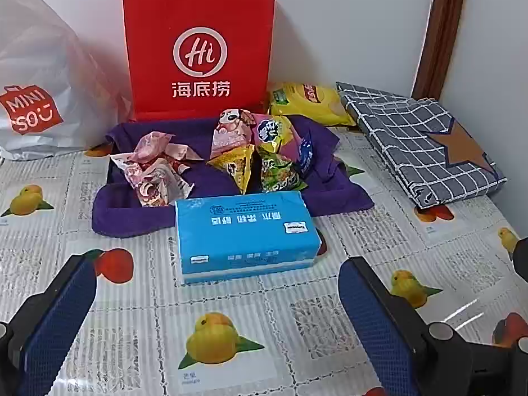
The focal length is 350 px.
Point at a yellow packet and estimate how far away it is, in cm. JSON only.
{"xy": [234, 163], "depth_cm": 48.2}
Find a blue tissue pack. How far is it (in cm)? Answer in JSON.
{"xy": [228, 237], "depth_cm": 36.2}
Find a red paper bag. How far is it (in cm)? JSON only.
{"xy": [199, 31], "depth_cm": 49.8}
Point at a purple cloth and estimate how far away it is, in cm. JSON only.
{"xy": [118, 216], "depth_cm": 41.6}
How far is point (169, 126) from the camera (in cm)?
58.2
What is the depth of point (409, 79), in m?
0.76
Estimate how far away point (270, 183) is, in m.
0.48
